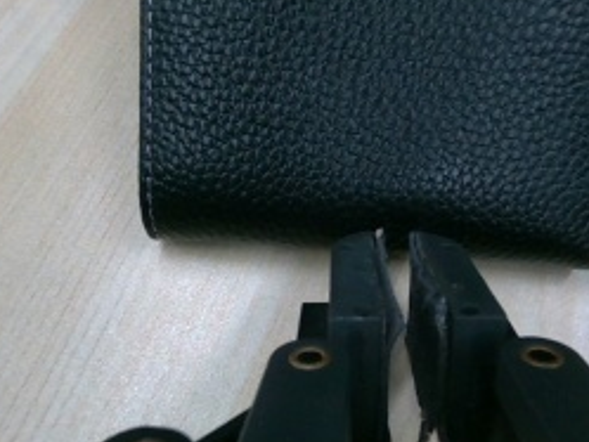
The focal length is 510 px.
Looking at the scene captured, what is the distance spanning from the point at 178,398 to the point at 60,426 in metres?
0.02

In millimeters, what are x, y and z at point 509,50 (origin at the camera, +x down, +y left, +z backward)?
(-40, -50, -115)

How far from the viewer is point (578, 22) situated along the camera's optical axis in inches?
4.48

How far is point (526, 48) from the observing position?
11.5 cm

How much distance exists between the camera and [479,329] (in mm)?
66

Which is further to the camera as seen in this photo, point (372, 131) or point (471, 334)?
point (372, 131)

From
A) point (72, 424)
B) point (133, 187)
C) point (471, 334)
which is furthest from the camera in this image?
point (133, 187)

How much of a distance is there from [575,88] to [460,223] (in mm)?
44

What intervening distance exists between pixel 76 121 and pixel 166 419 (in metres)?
0.08

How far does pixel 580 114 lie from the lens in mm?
113

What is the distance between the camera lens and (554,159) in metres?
0.11

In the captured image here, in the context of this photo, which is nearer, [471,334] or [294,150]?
[471,334]

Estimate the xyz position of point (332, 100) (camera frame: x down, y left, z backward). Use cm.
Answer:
(-2.8, -0.9, -11.8)

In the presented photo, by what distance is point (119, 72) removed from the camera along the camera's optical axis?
0.14 meters

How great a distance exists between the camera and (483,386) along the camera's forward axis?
0.07 meters

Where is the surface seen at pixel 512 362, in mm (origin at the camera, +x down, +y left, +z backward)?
(18, -27, -60)

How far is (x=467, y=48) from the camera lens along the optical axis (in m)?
0.12

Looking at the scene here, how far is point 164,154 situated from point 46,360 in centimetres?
5.1

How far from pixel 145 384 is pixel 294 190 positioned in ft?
0.17

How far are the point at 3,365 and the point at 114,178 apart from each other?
0.05 meters

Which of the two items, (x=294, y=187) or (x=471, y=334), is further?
(x=294, y=187)

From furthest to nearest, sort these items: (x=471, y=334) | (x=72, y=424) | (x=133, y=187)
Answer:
(x=133, y=187), (x=72, y=424), (x=471, y=334)

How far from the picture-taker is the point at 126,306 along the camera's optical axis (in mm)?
118
